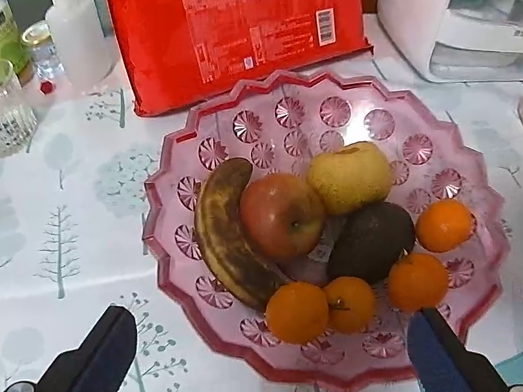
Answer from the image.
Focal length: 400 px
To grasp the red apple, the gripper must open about 59 mm.
